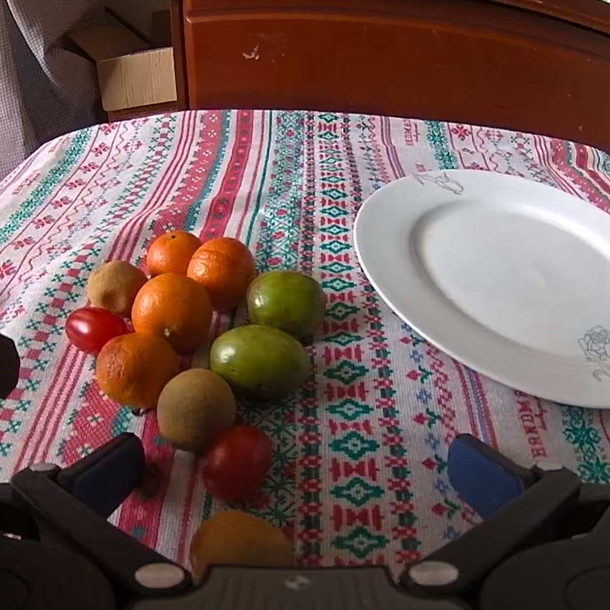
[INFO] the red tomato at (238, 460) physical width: 0.7 in
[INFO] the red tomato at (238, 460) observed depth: 5.4 in
